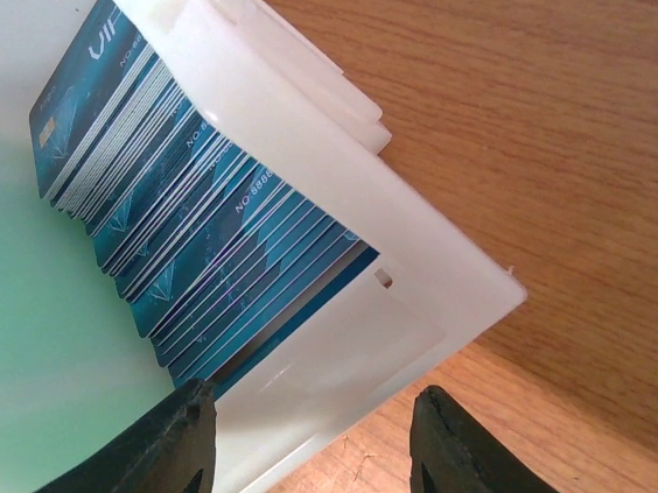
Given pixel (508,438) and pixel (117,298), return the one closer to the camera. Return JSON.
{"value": "pixel (508,438)"}
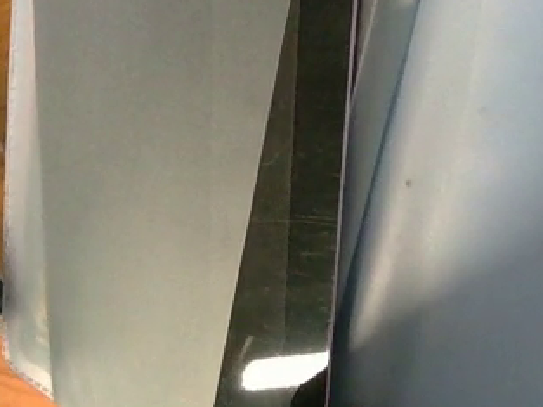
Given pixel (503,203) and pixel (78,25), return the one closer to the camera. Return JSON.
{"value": "pixel (503,203)"}
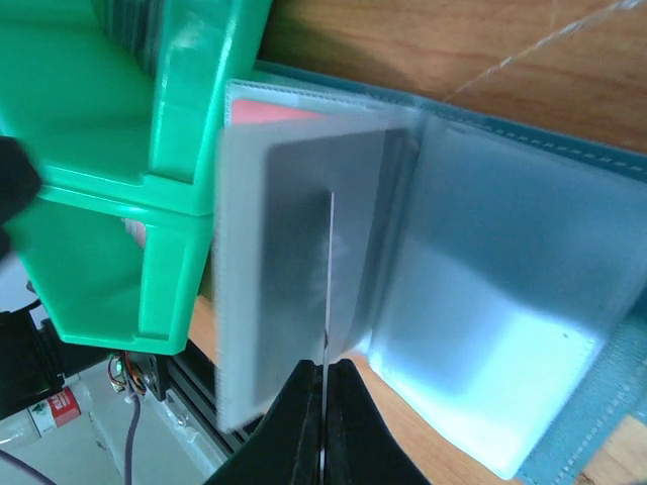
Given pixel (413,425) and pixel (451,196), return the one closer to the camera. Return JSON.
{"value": "pixel (451,196)"}
